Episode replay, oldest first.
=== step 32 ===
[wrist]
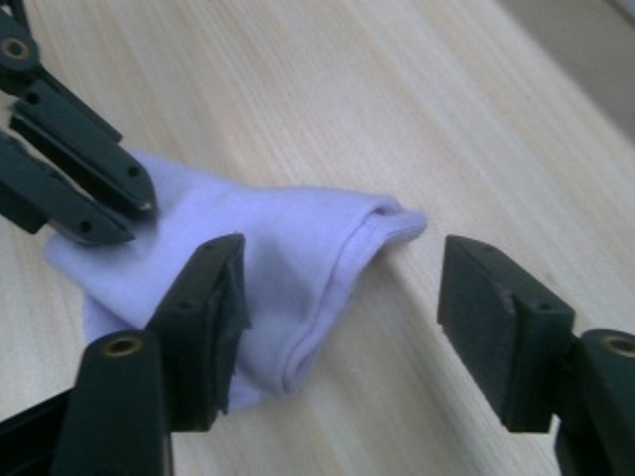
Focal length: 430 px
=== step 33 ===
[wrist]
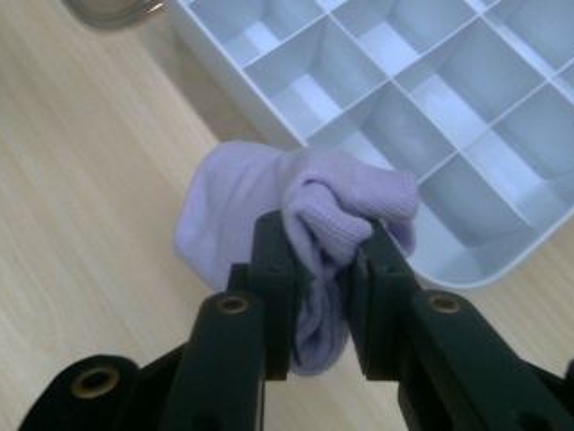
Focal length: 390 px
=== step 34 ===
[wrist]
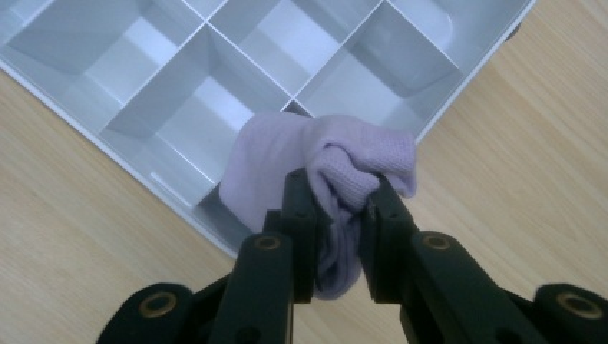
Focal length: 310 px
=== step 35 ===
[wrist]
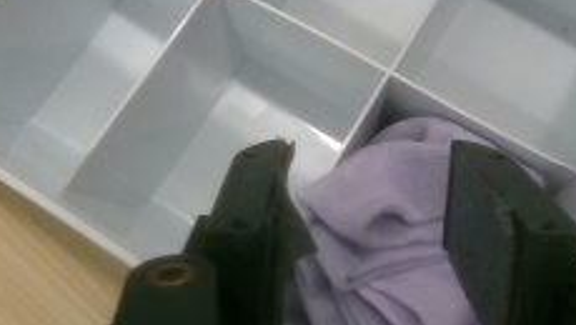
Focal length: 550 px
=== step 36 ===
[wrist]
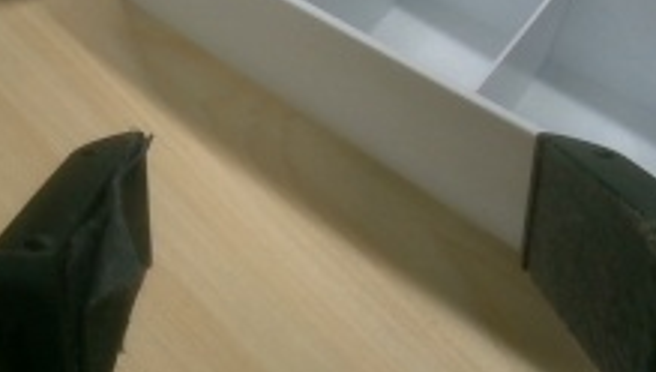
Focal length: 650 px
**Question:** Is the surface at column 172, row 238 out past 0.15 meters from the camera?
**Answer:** yes

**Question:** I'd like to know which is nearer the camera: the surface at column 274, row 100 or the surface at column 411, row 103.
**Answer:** The surface at column 411, row 103 is closer.

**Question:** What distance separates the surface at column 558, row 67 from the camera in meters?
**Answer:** Somewhere near 0.239 meters.

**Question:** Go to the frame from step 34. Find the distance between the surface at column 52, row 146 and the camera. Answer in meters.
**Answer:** Approximately 0.208 meters.

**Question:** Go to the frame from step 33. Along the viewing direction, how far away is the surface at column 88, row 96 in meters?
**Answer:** Around 0.299 meters.

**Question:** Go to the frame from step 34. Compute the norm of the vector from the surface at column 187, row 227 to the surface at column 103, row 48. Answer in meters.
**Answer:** Estimated: 0.131 meters.

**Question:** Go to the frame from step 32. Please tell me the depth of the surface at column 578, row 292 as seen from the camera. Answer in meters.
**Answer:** Roughly 0.127 meters.

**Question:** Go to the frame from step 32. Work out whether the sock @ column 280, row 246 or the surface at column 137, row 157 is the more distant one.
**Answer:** That's the surface at column 137, row 157.

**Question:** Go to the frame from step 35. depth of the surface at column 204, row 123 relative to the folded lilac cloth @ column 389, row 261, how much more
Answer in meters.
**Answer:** Something like 0.069 meters.

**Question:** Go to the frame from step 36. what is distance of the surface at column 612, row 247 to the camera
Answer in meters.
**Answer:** It's about 0.084 meters away.

